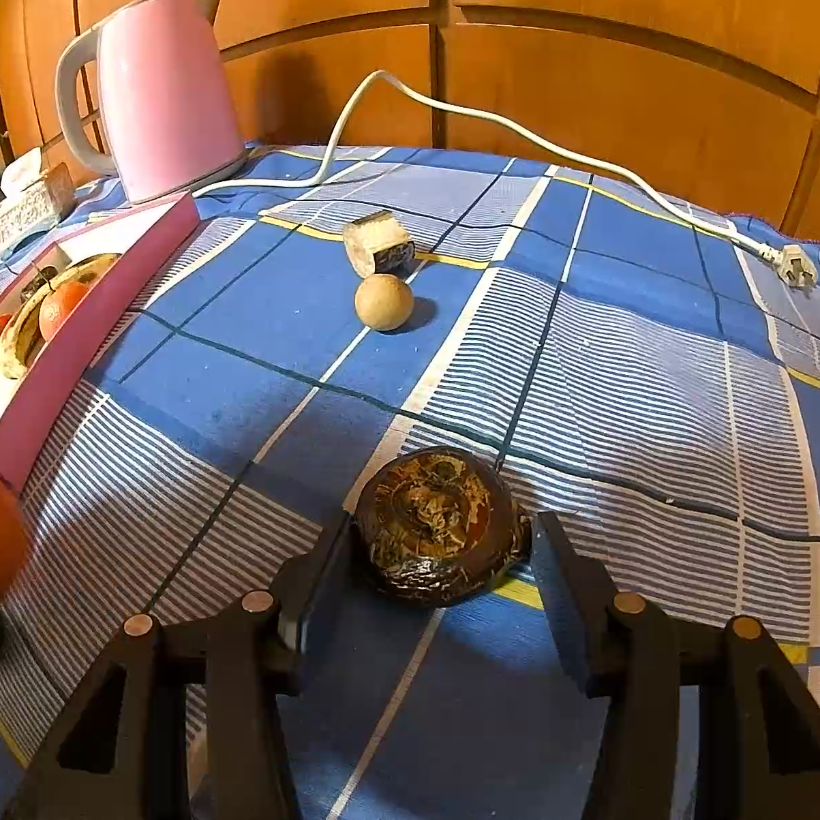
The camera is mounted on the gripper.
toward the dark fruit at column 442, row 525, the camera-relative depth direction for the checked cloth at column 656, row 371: closer
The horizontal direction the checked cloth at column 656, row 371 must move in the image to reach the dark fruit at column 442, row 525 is left.
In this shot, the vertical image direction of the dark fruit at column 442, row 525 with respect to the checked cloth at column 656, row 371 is down.
